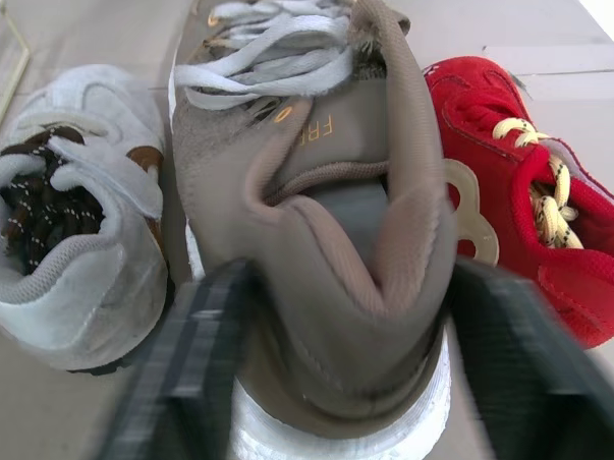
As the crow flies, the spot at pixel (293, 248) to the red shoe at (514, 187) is 8.5 cm.
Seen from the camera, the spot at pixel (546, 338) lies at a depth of 6.3 cm.
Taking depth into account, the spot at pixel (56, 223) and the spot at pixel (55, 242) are 0.7 cm apart.
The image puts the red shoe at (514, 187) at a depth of 12.7 cm.
